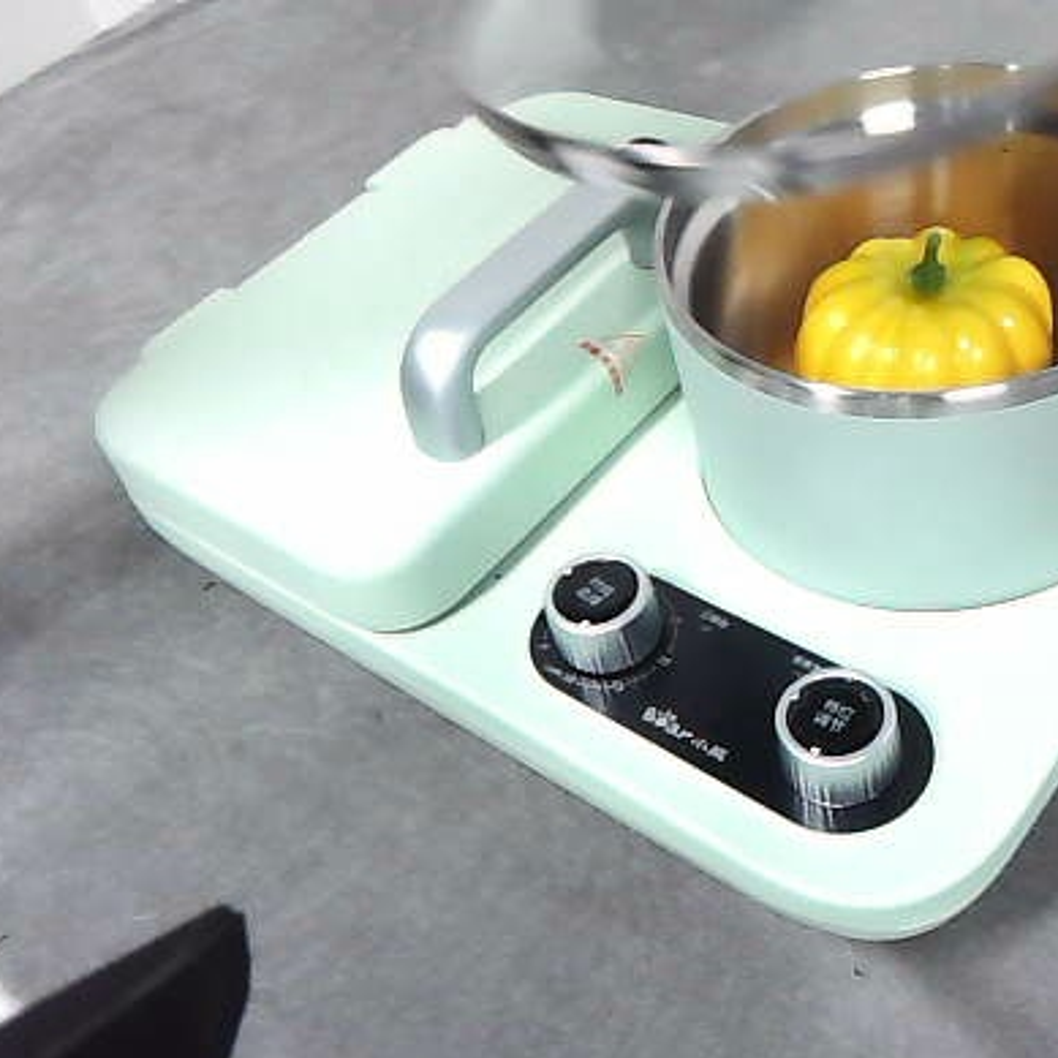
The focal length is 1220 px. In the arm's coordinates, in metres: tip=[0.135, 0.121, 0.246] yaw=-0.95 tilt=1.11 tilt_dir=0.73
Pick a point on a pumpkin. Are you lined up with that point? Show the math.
Pumpkin: pixel (928, 308)
Where the gripper would land if lowered straight down: below the picture
Offset right in the picture ≈ 0.045 m
Offset up in the picture ≈ 0.268 m
Picture right, in the arm's axes = (cos(yaw), sin(yaw)) = (cos(-0.95), sin(-0.95)) = (0.582, -0.813)
Picture up, in the arm's axes = (-sin(yaw), cos(yaw)) = (0.813, 0.582)
Move = offset right × picture right + offset up × picture up = 0.045 × (0.582, -0.813) + 0.268 × (0.813, 0.582) = (0.244, 0.119) m
Goal = tip + move = (0.135, 0.121) + (0.244, 0.119) = (0.379, 0.240) m
Distance to move = √(0.244² + 0.119²) = 0.271 m
Lined up (within 0.02 m)? 0.271 ≥ 0.02, so no
